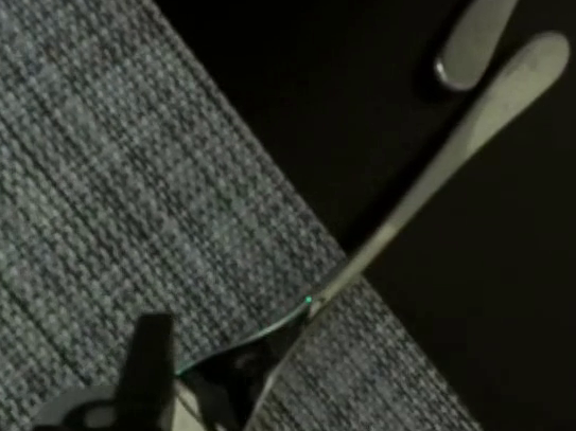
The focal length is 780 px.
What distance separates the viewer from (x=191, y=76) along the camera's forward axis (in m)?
0.180

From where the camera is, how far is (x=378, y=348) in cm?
18.8

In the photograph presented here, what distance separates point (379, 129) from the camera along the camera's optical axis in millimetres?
196

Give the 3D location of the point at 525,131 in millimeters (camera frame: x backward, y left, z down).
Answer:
(-211, -62, -22)

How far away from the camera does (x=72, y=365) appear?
0.530 ft

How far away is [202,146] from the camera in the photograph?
0.179 meters

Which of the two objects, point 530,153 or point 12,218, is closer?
point 12,218

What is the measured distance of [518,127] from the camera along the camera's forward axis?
211 mm

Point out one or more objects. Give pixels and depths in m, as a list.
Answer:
- silvery utensil [452, 155]: 0.202 m

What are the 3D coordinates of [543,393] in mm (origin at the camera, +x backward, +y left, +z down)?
(-203, -65, 46)

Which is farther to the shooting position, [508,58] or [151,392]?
[508,58]

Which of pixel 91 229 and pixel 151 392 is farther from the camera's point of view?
pixel 91 229

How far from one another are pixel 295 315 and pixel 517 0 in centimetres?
10.5

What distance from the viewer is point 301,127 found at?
189mm

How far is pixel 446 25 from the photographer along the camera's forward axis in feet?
0.678

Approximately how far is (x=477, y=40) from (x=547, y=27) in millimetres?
23

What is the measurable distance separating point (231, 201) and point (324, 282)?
0.029 metres

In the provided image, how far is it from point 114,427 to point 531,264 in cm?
13.3
